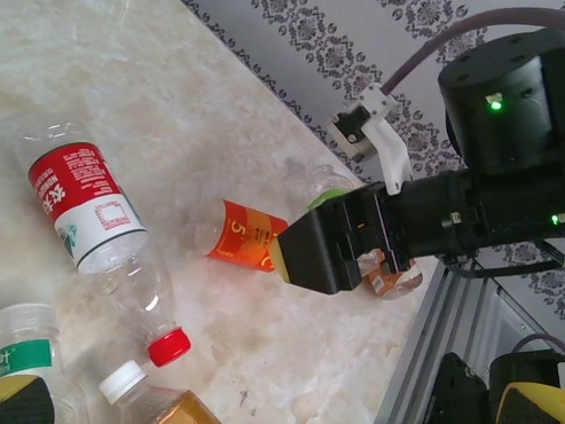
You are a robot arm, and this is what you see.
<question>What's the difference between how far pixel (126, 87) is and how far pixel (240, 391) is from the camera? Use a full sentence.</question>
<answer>The range offset of pixel (126, 87) beyond pixel (240, 391) is 0.128 metres.</answer>
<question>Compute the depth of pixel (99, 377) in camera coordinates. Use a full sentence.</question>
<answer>The estimated depth of pixel (99, 377) from the camera is 0.336 metres.</answer>
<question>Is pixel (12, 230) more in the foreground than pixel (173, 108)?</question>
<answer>Yes.</answer>
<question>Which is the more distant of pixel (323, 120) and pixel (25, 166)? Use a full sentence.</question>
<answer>Comparing pixel (25, 166) and pixel (323, 120), the more distant object is pixel (323, 120).</answer>
